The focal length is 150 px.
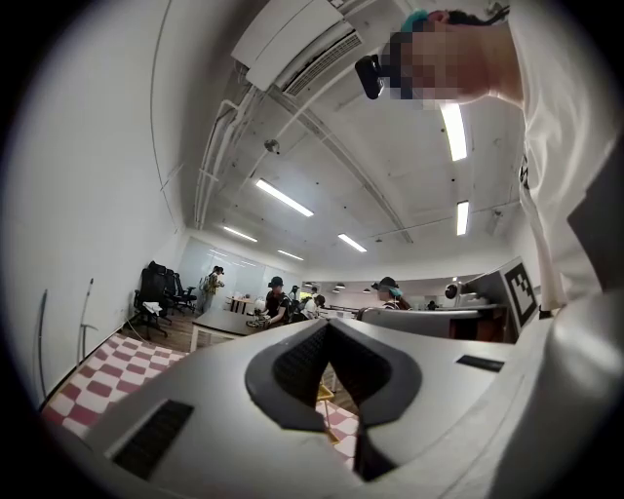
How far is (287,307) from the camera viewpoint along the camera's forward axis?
2.125 meters

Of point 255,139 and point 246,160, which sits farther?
point 246,160

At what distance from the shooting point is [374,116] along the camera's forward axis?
1.484 meters

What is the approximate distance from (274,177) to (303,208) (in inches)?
46.68

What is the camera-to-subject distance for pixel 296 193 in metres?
3.420

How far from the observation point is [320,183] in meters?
2.986

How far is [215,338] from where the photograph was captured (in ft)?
7.313

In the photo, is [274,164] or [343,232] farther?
[343,232]

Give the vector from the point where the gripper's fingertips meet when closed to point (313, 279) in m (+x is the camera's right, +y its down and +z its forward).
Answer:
(-0.394, 1.397, 5.996)

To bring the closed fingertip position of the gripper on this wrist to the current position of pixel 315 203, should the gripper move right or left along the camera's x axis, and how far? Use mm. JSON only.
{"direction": "left", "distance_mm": 191}

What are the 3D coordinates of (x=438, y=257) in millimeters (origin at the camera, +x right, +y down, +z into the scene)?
(3388, 379, 3669)

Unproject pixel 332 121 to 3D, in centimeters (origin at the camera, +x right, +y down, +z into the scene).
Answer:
(13.9, -169.8, 166.4)

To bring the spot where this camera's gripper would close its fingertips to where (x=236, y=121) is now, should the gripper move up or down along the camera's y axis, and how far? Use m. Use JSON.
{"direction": "up", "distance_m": 1.416}

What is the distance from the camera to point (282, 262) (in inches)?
229.44

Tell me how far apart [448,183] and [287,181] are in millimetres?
3267

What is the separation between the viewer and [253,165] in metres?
2.735

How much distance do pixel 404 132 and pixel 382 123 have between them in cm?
32.8

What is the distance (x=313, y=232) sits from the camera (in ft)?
17.189

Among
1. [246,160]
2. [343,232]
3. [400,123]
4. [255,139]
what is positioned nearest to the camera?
[400,123]

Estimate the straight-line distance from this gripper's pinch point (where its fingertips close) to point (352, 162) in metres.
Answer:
2.350

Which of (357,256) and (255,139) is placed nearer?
(255,139)

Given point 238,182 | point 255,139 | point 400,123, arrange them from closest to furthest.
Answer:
point 400,123 < point 255,139 < point 238,182

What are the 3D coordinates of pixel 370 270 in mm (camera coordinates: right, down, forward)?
(1647, 872, 4846)

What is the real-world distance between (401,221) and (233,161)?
4.200 metres

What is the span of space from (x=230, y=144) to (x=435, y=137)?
10.031 ft

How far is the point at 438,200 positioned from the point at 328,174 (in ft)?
7.665

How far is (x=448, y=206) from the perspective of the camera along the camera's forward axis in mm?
2555
